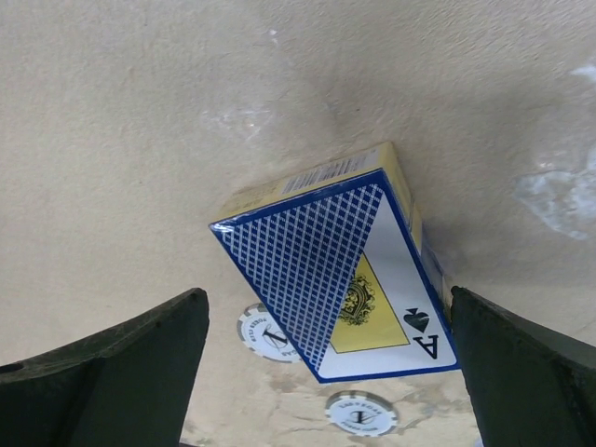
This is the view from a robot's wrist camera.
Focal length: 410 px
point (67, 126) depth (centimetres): 16
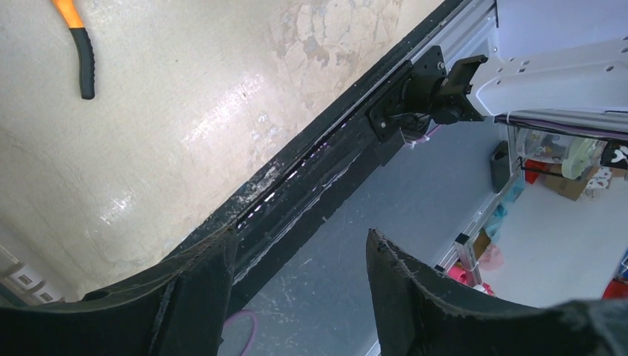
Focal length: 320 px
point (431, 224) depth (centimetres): 73
